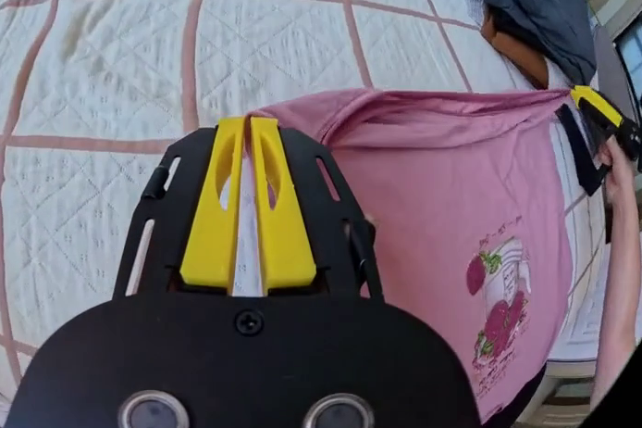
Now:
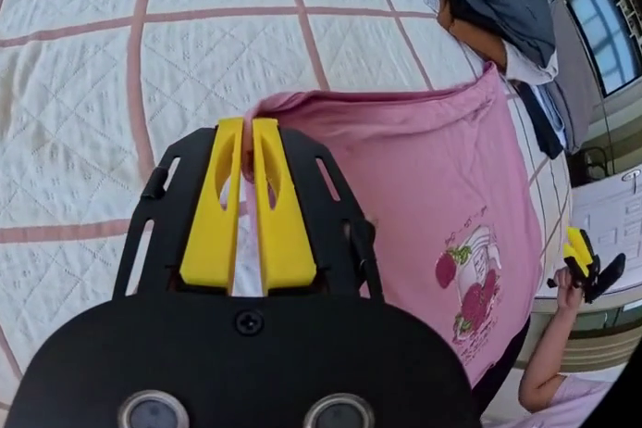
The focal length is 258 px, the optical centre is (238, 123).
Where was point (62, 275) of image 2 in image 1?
[84, 185]
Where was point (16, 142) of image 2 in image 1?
[76, 66]
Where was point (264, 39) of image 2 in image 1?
[309, 17]
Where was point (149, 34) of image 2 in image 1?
[208, 1]
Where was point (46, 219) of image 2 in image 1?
[85, 131]
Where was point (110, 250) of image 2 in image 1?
[137, 166]
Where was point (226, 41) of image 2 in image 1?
[275, 14]
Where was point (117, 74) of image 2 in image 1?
[176, 26]
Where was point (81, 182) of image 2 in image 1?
[127, 102]
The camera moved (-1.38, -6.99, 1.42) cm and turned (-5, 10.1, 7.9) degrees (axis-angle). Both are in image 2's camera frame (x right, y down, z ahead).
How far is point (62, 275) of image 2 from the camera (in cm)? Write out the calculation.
Same point in image 1: (84, 185)
Lens distortion: too large to triangulate
Depth by eye ≈ 16.6 cm
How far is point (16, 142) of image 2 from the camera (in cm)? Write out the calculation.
Same point in image 1: (76, 66)
Lens distortion: too large to triangulate
Depth by eye ≈ 19.0 cm
